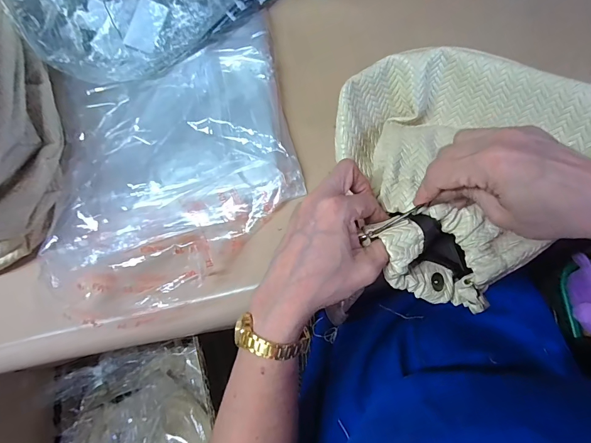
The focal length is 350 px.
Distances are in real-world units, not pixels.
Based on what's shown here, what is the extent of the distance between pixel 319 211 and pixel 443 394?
6.69 inches

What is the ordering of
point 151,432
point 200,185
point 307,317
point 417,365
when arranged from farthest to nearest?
point 151,432 → point 200,185 → point 417,365 → point 307,317

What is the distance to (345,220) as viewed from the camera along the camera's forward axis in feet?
0.844

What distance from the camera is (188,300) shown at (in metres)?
0.367

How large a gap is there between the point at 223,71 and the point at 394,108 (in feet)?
0.741

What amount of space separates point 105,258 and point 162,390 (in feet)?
1.477

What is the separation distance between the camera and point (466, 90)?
0.339 metres

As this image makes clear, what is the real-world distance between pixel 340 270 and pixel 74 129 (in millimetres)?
364

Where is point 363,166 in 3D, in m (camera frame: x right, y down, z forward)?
(0.072, -0.057, 0.354)

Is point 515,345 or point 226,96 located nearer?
point 515,345

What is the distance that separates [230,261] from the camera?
396 millimetres

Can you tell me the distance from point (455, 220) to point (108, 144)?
1.262 feet

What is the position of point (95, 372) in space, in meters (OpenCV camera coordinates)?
(-0.374, 0.288, 0.743)

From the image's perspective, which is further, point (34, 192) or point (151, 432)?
point (151, 432)

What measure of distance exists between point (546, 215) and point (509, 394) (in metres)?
0.135

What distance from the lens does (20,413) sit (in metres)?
0.719

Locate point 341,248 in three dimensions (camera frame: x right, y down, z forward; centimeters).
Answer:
(3.6, 1.9, 25.7)

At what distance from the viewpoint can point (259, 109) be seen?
433 mm

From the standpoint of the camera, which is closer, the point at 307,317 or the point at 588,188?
the point at 588,188

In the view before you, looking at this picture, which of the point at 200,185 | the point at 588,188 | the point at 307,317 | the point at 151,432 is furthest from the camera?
the point at 151,432

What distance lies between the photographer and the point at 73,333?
41.2 centimetres

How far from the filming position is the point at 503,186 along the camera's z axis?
0.206 metres

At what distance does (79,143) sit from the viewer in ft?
1.391
